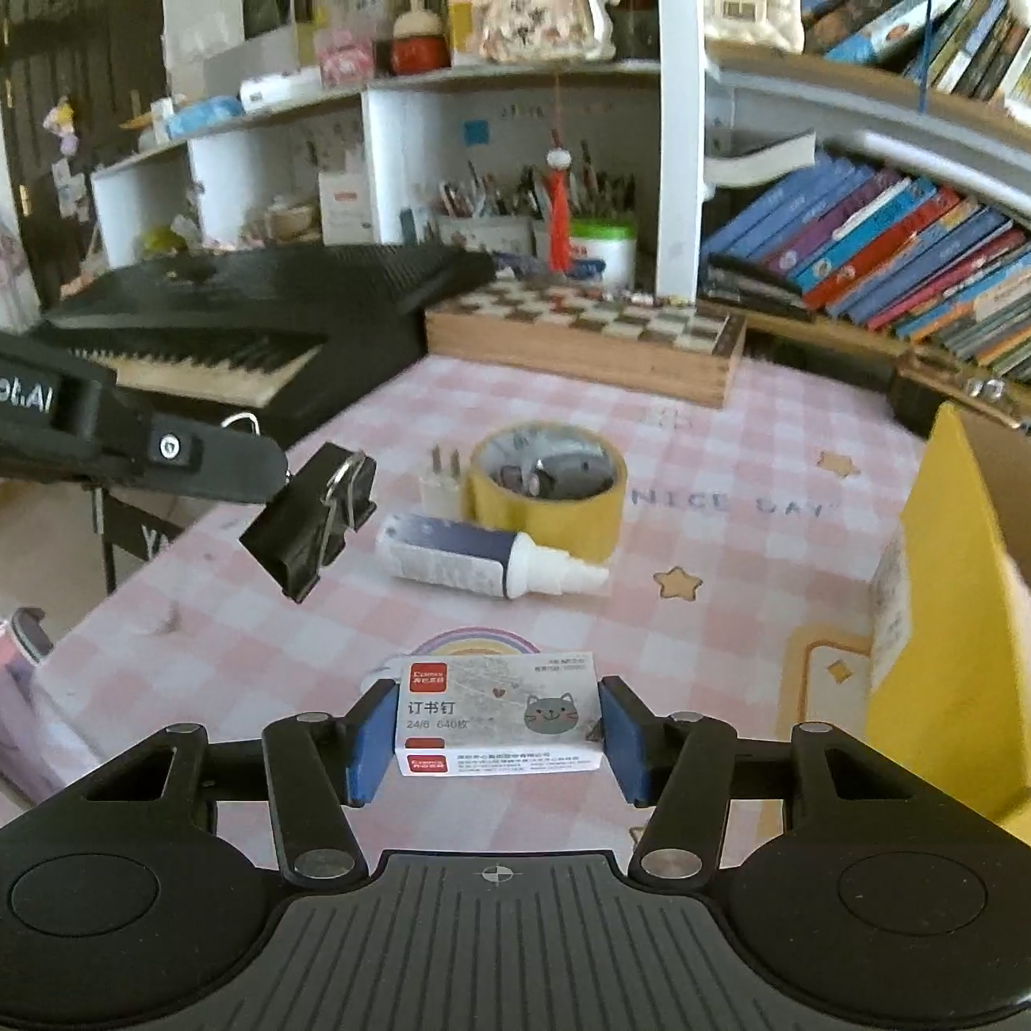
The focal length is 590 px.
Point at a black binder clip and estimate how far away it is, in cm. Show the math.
Position in the image: (311, 526)
Edge pixels: (269, 572), (364, 452)
Span in the image = √((364 - 269)² + (572 - 452)²) = 153 px
Actual span ≈ 4.4 cm
Depth = focal length · actual span / span in the image = 590 · 4.4 / 153 = 17.0 cm
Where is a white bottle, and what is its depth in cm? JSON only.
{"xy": [489, 559], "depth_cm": 27.9}
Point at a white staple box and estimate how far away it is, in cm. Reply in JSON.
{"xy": [502, 714], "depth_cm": 13.3}
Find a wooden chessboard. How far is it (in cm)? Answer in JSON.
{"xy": [577, 334], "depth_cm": 47.6}
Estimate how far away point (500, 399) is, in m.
0.47
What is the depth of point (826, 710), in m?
0.23
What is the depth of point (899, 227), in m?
0.45
